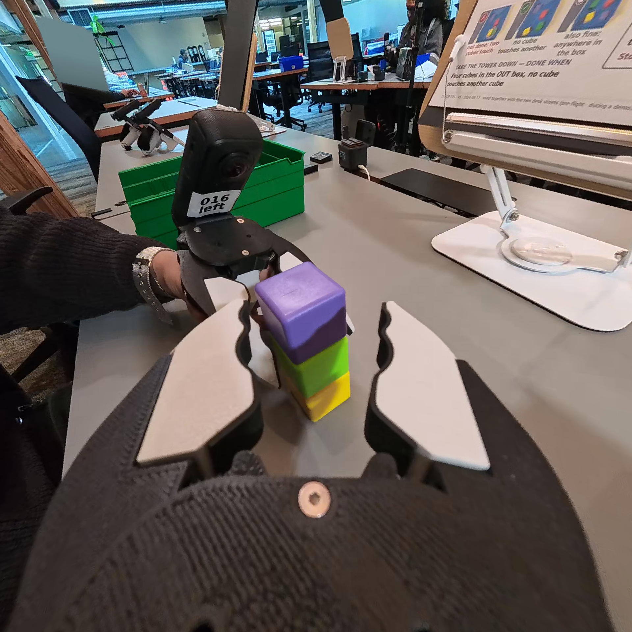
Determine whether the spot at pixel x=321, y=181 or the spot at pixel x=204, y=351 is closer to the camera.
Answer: spot at pixel x=204, y=351
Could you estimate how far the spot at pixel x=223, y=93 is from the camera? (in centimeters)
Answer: 107.1
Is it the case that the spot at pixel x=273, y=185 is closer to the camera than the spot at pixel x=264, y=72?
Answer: Yep.
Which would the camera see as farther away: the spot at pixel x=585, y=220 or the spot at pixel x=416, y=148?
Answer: spot at pixel x=416, y=148
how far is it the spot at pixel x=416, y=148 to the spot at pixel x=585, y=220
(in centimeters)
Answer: 237.8
